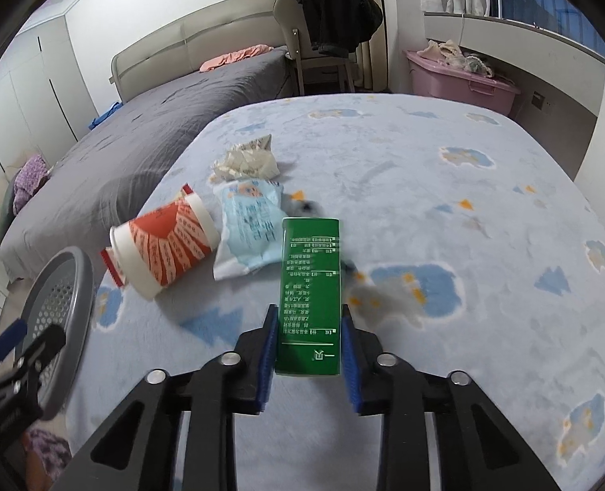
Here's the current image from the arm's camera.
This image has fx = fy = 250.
How long would a straight line from the spot at pixel (245, 237) to the spot at pixel (182, 100) be?
(A) 715 millimetres
(B) 497 millimetres
(A) 715 millimetres
I need the depth offset of the spot at pixel (276, 231) relative to the spot at pixel (320, 223), please.
(A) 59 millimetres
(B) 35 millimetres
(C) 164 millimetres
(D) 98 millimetres
(A) 59 millimetres
Of the spot at pixel (219, 58) and the spot at pixel (182, 100), which is a longer way from the camera?
(A) the spot at pixel (219, 58)
(B) the spot at pixel (182, 100)
(A) the spot at pixel (219, 58)
please estimate depth for the spot at pixel (245, 237)
(A) 420 millimetres
(B) 120 millimetres
(C) 182 millimetres
(D) 276 millimetres
(C) 182 millimetres
How far is the spot at pixel (243, 436) from me, looking through this camera?
(A) 55 millimetres
(B) 114 millimetres
(B) 114 millimetres
